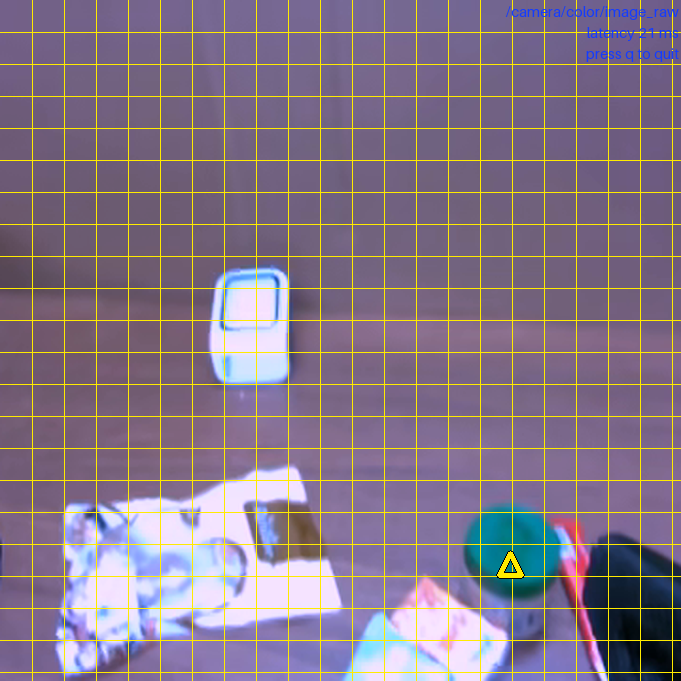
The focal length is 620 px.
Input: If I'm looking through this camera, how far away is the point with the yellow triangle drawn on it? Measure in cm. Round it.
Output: ~43 cm.
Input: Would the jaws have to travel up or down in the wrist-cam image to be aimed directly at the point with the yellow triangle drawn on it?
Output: Down.
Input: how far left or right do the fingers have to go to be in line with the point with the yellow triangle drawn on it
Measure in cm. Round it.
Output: 15 cm to the right.
